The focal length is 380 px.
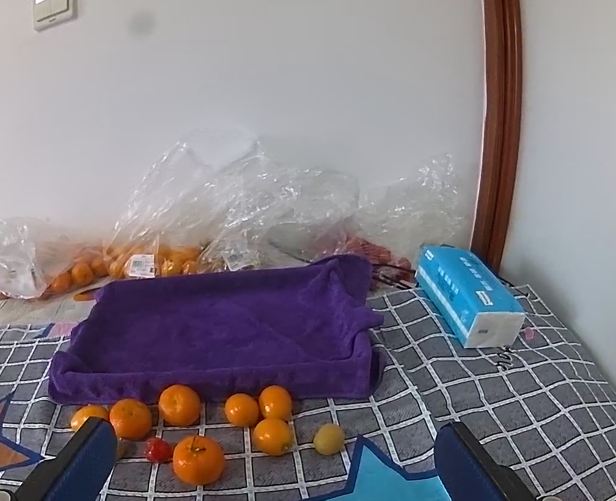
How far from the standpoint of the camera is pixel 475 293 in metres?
0.416

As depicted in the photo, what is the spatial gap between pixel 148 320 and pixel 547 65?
0.756 m

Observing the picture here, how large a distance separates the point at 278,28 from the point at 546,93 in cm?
45.9

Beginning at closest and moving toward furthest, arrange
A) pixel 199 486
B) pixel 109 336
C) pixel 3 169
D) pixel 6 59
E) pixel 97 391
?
1. pixel 199 486
2. pixel 97 391
3. pixel 109 336
4. pixel 6 59
5. pixel 3 169

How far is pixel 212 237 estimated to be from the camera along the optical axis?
23.36 inches

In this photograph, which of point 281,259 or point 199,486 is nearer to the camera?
point 199,486

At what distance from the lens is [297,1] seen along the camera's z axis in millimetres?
538

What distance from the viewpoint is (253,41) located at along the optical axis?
557 millimetres

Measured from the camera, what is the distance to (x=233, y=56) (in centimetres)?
56.2

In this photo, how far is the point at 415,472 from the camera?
10.53 inches

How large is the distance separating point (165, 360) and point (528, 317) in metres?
0.503

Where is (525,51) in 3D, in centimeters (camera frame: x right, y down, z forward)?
(40.1, -38.3, 54.3)

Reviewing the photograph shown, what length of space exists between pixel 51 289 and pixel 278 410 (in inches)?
18.23

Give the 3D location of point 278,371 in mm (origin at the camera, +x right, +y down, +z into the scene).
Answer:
(-27, 113, 343)

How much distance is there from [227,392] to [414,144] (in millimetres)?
540

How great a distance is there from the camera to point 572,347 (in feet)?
1.410

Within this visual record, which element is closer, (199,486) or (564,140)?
(199,486)

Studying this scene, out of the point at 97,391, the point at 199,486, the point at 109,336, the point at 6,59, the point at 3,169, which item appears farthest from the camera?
the point at 3,169

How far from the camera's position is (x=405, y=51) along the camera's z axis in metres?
0.593

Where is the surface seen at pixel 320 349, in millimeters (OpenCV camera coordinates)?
(15, 111, 415)

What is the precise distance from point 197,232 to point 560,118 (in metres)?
0.634

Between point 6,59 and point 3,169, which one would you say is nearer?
point 6,59

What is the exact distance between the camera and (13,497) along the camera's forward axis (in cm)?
5.0
